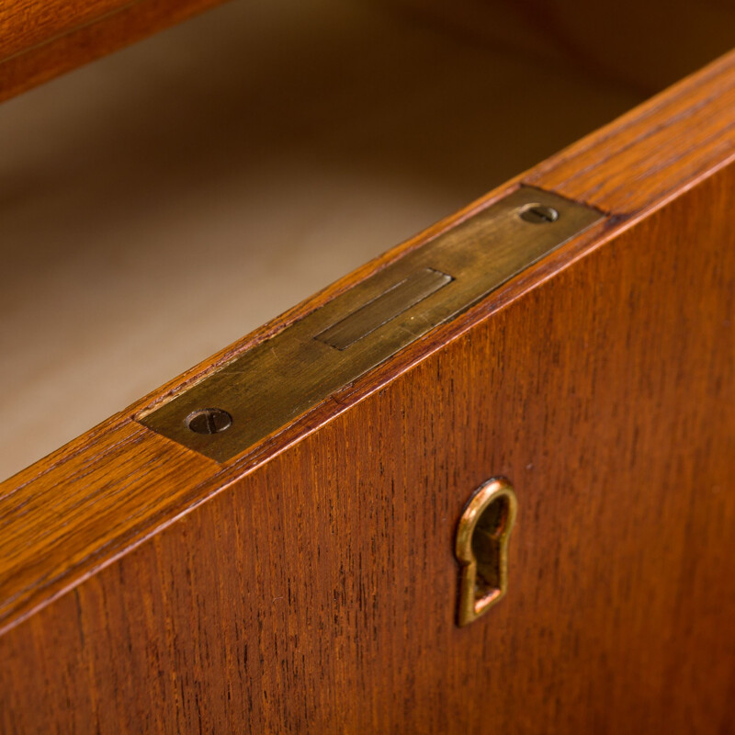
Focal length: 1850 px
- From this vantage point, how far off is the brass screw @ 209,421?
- 23.1 cm
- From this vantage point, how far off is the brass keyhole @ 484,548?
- 27.2 cm
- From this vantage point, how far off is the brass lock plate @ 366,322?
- 24.5 cm
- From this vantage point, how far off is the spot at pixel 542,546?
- 28.2 cm
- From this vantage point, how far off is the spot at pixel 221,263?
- 29.7 cm
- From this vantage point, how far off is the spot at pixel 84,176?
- 32.1 cm
